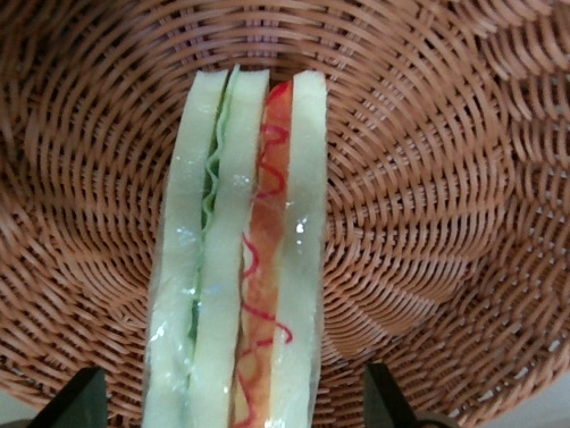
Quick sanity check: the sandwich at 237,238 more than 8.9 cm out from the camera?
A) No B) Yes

B

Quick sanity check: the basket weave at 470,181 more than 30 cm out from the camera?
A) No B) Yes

A

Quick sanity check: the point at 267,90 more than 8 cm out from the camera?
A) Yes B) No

A

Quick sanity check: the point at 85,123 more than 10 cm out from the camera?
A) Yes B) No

A

